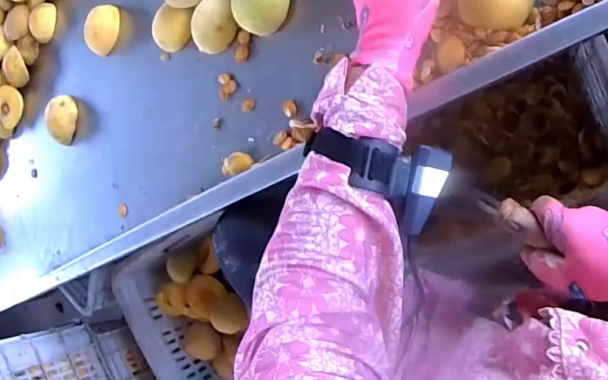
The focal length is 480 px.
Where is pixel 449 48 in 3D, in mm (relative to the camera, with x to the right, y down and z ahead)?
(122, -120, 383)

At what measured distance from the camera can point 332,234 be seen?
316mm

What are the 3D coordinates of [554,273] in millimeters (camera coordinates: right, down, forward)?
(176, 67, 315)

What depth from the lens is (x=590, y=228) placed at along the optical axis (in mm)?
299

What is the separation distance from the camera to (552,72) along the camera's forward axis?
66.9 cm

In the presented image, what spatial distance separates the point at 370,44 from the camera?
33.7 centimetres

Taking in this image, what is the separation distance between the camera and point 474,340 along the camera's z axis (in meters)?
0.39

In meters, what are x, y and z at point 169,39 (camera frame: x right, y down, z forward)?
(-0.174, -0.171, 0.562)

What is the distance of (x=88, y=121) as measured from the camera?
69.9cm

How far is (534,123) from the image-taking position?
64.2 centimetres

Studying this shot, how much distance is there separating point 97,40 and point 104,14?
38mm

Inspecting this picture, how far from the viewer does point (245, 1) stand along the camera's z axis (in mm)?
477

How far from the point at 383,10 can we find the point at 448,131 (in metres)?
0.43

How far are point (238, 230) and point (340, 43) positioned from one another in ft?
0.68

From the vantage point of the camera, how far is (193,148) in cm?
56.9
